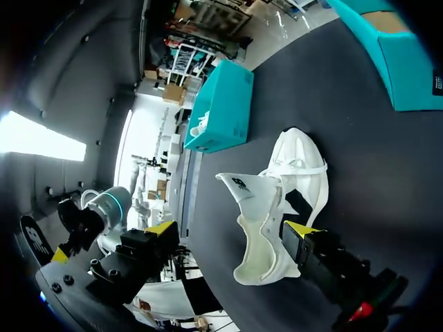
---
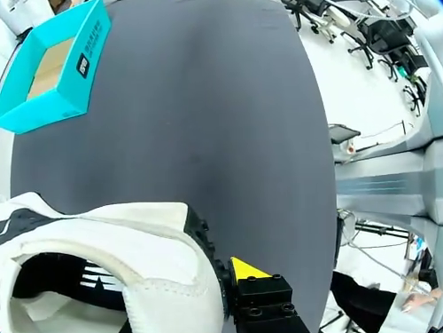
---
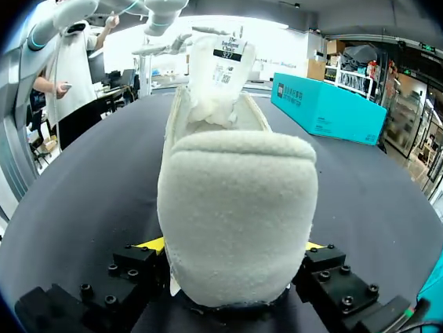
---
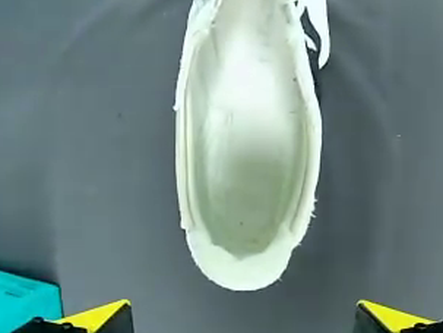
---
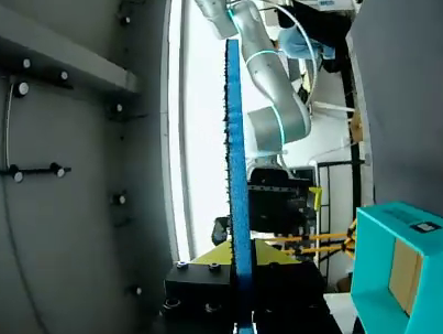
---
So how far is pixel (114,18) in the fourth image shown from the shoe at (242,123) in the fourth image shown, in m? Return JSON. {"value_m": 0.16}
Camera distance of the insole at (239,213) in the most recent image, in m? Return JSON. {"value_m": 0.08}
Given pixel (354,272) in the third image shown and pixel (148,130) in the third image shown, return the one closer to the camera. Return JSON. {"value": "pixel (354,272) in the third image shown"}
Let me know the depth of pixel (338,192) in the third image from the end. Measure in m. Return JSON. {"value_m": 0.19}
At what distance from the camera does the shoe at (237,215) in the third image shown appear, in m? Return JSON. {"value_m": 0.05}
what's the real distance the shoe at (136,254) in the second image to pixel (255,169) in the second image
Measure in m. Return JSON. {"value_m": 0.38}
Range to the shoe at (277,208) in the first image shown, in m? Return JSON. {"value_m": 0.19}
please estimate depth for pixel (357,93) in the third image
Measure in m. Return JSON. {"value_m": 2.21}
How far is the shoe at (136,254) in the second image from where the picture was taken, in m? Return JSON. {"value_m": 0.06}
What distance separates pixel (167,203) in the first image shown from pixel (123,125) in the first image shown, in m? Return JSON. {"value_m": 2.99}
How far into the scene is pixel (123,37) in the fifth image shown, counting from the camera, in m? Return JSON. {"value_m": 3.00}
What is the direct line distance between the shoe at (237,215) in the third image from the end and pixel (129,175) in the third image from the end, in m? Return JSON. {"value_m": 0.21}
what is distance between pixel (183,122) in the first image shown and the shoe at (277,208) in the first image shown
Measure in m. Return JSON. {"value_m": 3.95}
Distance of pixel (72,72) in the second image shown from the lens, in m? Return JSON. {"value_m": 0.28}
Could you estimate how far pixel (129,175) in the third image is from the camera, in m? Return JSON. {"value_m": 0.21}
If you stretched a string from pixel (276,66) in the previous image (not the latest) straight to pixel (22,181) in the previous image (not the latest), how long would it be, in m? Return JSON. {"value_m": 0.26}
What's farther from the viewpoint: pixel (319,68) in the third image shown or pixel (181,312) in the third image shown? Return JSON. {"value": "pixel (319,68) in the third image shown"}
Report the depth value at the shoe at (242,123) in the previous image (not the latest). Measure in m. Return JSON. {"value_m": 0.23}
